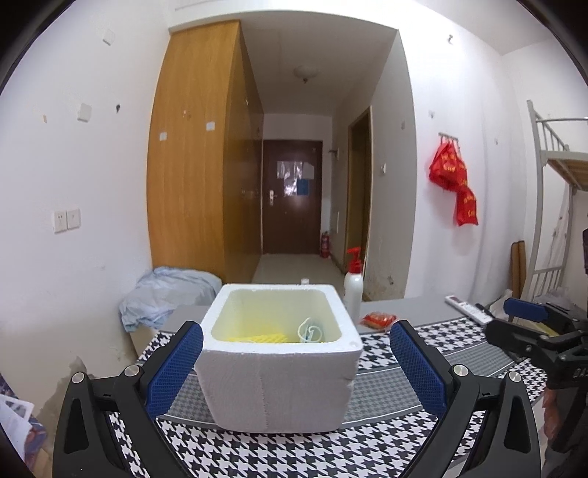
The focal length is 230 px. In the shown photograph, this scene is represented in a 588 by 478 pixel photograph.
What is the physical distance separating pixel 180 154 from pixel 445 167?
5.793 ft

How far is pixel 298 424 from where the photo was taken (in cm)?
23.6

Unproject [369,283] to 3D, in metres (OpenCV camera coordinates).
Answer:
(0.744, 0.277, 2.196)

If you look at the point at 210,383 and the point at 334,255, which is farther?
the point at 334,255

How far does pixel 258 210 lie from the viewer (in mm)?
3556

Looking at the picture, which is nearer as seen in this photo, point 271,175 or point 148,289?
point 148,289

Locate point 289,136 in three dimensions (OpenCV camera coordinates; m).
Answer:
(-0.108, -2.107, 3.597)

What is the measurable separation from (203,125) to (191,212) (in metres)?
0.596

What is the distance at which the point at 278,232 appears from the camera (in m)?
4.014

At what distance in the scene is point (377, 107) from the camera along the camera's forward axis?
1730 millimetres

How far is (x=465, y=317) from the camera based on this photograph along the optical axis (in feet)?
1.688

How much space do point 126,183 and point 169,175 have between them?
32.0cm

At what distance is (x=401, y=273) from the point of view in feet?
5.129

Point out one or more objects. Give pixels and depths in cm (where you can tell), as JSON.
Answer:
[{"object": "houndstooth cloth", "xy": [331, 452]}, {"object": "white foam box", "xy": [279, 371], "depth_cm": 20.6}]

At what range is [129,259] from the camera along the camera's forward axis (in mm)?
1149

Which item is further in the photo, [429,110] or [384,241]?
[384,241]

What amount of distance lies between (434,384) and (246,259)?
2382mm

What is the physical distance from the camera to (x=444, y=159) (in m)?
1.180
